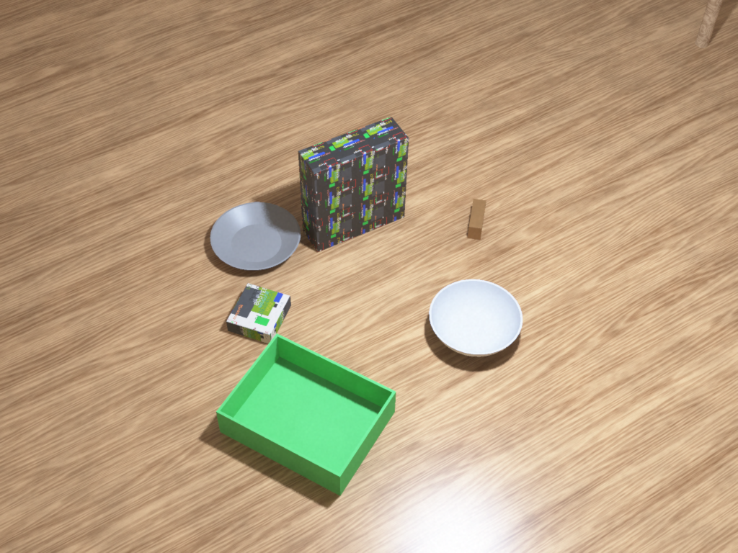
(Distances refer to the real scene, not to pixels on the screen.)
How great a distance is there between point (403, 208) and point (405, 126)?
0.789 ft

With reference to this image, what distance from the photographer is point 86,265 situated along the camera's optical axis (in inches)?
70.78

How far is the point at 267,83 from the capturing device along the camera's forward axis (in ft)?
6.878

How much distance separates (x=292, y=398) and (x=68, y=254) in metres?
0.498

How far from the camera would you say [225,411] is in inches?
61.78

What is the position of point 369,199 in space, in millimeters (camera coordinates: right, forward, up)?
(1, 1787, 132)

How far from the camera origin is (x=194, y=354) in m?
1.684

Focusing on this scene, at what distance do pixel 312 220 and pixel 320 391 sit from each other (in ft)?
1.012

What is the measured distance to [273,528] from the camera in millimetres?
1497

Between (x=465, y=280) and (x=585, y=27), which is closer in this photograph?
(x=465, y=280)

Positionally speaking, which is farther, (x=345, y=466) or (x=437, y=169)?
(x=437, y=169)

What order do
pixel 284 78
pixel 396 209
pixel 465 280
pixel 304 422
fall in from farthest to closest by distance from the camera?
pixel 284 78 → pixel 396 209 → pixel 465 280 → pixel 304 422

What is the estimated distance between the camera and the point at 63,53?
84.56 inches

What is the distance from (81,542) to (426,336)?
2.036 ft

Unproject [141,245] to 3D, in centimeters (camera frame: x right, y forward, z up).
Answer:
(-39.9, 182.7, 5.4)

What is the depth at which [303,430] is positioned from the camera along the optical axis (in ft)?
5.235

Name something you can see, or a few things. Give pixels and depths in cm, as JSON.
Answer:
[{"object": "bowl", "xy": [476, 317], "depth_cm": 173.2}]

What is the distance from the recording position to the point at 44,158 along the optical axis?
1.959m
